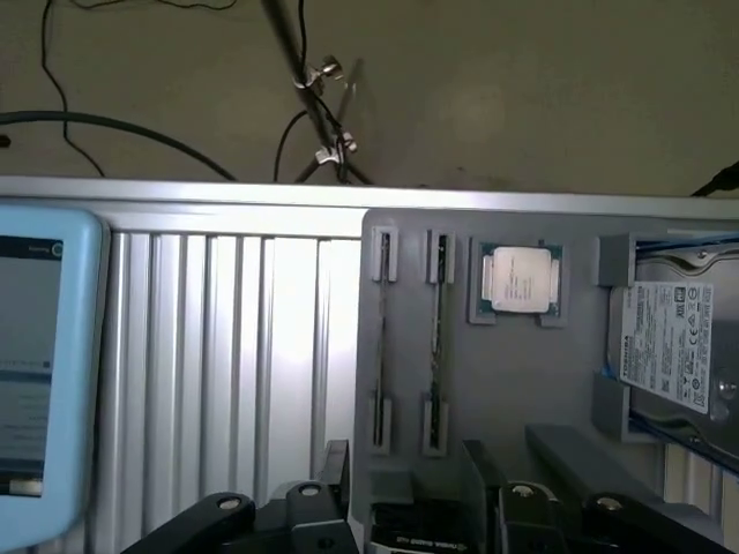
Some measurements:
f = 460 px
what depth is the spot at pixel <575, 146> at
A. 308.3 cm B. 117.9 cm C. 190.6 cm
B.
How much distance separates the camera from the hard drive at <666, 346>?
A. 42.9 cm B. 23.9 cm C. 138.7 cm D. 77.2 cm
B.
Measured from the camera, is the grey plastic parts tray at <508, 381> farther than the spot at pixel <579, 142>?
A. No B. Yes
A.
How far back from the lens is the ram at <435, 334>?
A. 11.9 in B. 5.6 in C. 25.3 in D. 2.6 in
A.
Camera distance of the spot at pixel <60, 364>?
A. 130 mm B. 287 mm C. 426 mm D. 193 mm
B.
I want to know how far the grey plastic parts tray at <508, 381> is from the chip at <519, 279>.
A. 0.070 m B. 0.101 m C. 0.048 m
A.
